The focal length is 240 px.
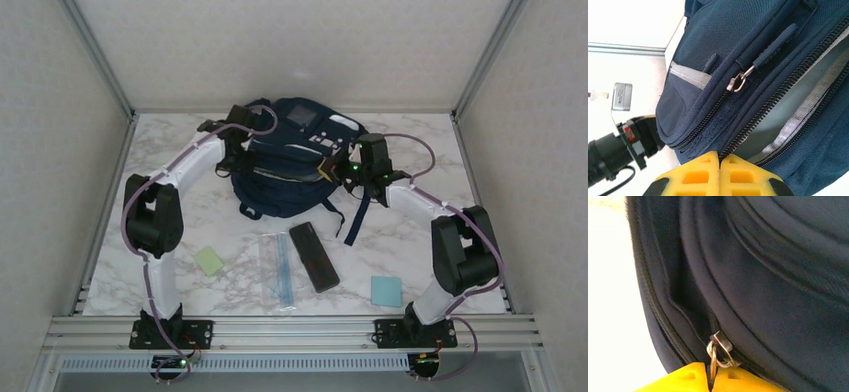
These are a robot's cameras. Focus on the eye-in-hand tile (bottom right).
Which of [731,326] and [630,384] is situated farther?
[630,384]

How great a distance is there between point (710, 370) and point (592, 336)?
0.480 feet

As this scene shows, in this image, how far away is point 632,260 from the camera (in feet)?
0.595

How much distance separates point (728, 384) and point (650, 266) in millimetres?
56

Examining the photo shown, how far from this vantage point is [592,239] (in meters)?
0.180

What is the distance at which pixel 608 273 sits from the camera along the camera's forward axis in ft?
0.600

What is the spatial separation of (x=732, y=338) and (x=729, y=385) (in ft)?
0.062

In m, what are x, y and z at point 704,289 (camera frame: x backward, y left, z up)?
(-0.090, 0.005, 0.002)

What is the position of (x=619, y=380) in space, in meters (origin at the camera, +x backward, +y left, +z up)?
(-0.193, 0.083, -0.073)

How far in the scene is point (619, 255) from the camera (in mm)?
181

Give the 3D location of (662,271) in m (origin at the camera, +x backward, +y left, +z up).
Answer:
(-0.098, 0.023, 0.009)

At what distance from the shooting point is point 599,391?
0.637 ft

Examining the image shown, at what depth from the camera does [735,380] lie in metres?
0.076

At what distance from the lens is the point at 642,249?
9.6 cm

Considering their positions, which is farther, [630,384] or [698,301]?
[630,384]

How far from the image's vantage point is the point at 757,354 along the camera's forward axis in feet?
0.271

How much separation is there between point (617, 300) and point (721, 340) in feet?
0.418

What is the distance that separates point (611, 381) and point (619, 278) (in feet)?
0.287

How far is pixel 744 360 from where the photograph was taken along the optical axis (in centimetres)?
8.7

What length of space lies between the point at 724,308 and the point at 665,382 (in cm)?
3.3
